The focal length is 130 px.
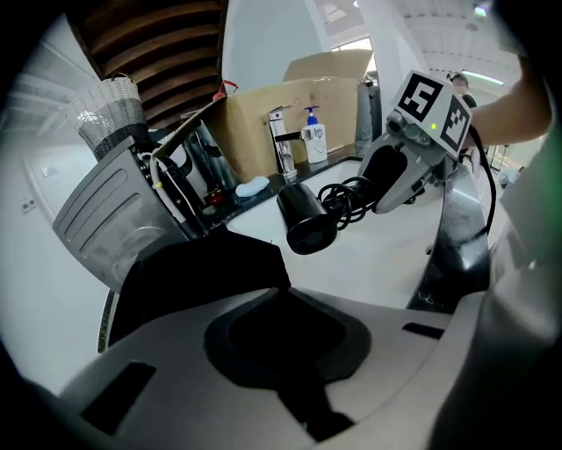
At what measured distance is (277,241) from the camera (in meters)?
0.345

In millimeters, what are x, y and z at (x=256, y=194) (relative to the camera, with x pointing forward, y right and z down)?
(314, -61, -71)

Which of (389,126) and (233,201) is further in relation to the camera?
(233,201)

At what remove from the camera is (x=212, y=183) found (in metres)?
1.444

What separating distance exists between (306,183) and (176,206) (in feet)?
1.478

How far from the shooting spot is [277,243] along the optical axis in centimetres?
33.9

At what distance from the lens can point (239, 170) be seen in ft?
1.665

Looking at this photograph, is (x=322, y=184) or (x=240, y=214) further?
(x=322, y=184)

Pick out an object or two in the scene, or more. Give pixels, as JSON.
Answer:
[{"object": "black cloth bag", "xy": [198, 277]}]

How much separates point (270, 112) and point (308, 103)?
0.167 m

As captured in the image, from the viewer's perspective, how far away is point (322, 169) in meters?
0.366

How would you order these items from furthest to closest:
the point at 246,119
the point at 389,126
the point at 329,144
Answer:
the point at 329,144, the point at 246,119, the point at 389,126

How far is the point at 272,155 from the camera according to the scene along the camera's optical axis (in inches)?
14.61

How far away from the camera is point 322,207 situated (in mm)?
169

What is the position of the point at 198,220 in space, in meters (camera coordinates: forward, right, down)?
(0.295, -0.204, -0.010)

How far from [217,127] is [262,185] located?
324mm

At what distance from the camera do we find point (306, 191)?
0.652ft

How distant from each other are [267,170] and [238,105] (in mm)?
199
